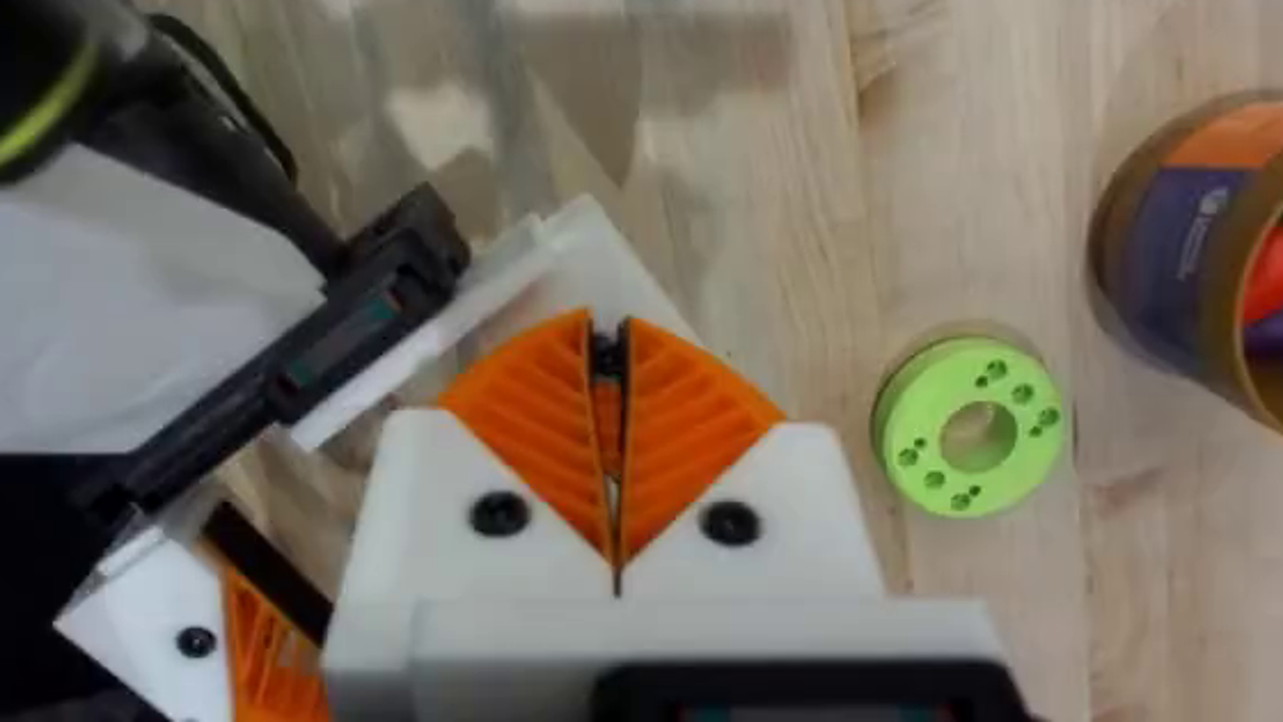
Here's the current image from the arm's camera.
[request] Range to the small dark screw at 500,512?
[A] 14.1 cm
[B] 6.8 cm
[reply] A
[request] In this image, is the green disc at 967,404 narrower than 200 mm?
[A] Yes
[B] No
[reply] A
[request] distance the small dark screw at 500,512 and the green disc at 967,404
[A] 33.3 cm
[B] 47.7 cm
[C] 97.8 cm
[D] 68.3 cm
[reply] A
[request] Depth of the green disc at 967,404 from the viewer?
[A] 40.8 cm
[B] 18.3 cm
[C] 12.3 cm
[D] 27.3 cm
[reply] A
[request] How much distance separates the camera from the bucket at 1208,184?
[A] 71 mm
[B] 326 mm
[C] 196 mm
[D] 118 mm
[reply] B
